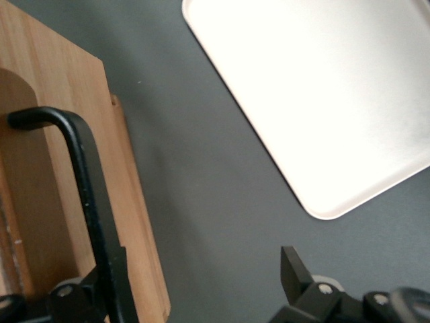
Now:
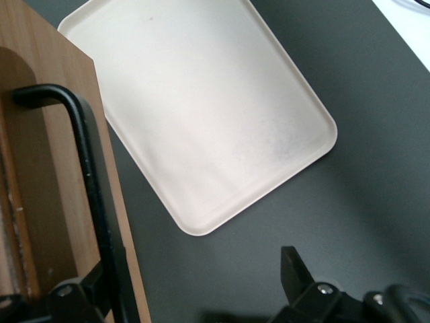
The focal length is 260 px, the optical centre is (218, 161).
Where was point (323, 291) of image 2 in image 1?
on the gripper
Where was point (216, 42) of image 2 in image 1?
[354, 16]
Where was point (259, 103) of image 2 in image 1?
[398, 83]
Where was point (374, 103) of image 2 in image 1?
out of view
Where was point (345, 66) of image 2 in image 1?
out of view
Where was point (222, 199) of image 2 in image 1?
[352, 183]
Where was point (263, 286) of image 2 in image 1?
[390, 274]
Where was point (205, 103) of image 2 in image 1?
[339, 82]
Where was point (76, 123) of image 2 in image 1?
on the gripper
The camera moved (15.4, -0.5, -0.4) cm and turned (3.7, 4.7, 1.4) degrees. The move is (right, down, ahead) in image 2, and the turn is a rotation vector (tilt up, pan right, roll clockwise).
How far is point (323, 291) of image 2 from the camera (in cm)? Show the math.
In image 1: it moves with the camera, so can't triangulate
Depth by eye ≈ 9.3 cm
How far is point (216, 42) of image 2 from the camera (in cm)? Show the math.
In image 1: (354, 16)
Lens distortion: small
Without the rotation = (354, 16) rotated by (-3.7, -4.7, -1.4) degrees = (321, 39)
Shift in x = 321 − 216 = 105 px
Pixels from centre = 321 − 218 = 103 px
Depth = (focal length × move right − pixels from centre × move ahead) / shift = (260 × 15.4 − 103 × (-0.4)) / 105 = (4004 − (-41.2)) / 105 = 4045.2 / 105 = 38.5 cm
